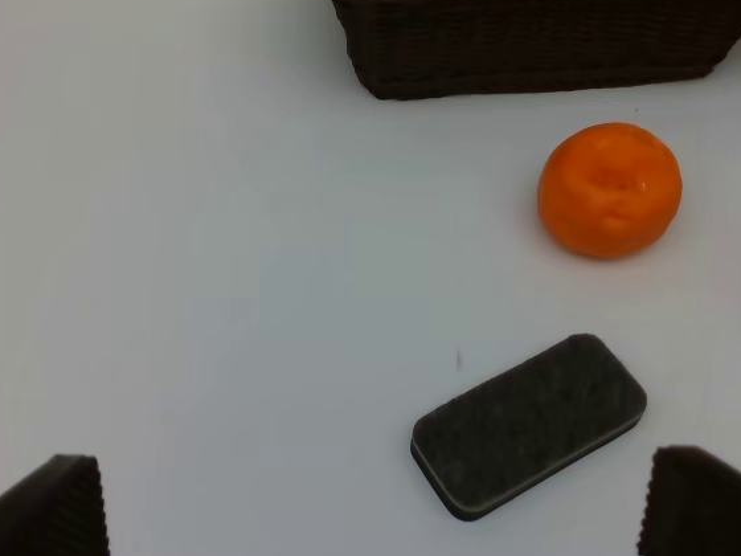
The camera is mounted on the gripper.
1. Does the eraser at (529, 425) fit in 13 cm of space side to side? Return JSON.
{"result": true}
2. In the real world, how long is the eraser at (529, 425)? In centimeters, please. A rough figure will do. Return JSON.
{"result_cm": 11}
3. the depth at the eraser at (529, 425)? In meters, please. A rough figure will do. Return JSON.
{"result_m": 0.38}
